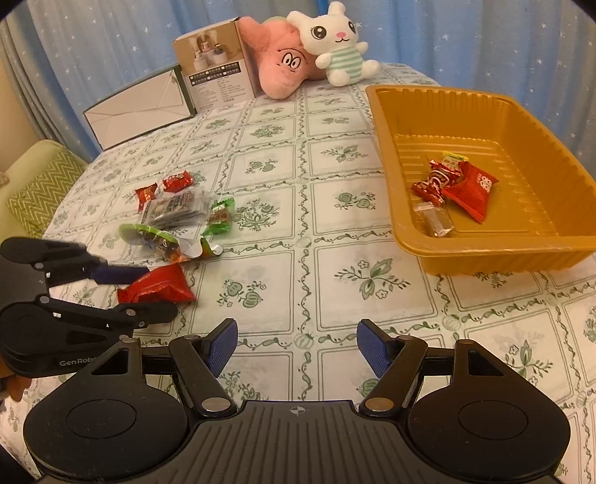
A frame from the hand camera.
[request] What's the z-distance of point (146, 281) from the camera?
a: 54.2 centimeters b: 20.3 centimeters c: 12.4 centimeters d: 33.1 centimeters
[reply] b: 20.3 centimeters
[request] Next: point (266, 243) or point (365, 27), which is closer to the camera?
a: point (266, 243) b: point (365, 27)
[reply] a: point (266, 243)
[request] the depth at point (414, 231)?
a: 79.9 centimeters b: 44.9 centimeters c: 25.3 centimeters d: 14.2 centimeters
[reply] d: 14.2 centimeters
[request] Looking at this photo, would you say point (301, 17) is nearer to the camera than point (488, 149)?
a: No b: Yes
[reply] a: No
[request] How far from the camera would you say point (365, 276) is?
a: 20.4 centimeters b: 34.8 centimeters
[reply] a: 20.4 centimeters
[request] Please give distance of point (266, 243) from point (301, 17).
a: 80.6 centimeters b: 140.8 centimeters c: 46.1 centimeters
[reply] c: 46.1 centimeters
